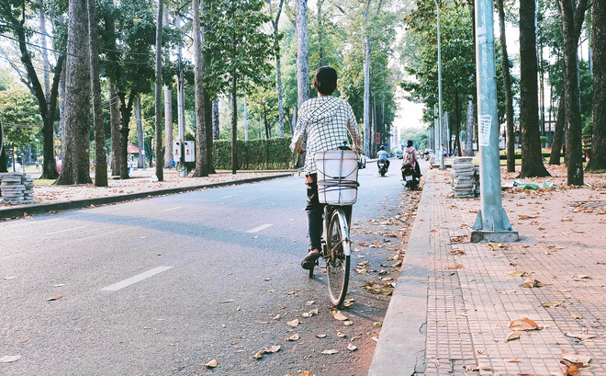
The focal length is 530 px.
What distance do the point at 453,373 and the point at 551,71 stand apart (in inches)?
2466

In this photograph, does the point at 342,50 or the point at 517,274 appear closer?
the point at 517,274

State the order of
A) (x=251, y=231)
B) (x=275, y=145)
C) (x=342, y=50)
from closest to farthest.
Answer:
1. (x=251, y=231)
2. (x=275, y=145)
3. (x=342, y=50)

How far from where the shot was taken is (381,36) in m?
55.3

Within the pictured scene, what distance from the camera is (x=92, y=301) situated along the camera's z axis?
4.82 m

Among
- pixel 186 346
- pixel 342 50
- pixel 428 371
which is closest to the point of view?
pixel 428 371

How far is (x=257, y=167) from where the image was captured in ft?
131

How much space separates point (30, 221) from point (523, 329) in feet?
35.1

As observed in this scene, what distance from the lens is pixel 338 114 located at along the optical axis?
16.5 feet

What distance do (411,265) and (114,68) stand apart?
30410 mm

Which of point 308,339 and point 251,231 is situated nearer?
point 308,339

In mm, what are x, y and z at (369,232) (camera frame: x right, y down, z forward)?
(1097, 726, 8789)

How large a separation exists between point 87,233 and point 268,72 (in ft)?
71.7

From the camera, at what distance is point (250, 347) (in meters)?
3.70

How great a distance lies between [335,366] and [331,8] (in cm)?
5349

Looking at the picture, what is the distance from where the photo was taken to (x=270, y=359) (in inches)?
137

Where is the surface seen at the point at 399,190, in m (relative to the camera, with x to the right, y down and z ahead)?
(3.18, 0.09, 17.50)

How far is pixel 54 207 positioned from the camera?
13266 mm

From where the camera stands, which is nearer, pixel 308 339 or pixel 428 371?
pixel 428 371

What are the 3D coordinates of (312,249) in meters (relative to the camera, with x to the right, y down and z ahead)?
(0.09, 0.59, 5.13)

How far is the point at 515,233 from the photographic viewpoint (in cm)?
677

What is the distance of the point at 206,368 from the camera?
3.34 metres

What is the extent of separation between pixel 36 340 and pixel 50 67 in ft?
123
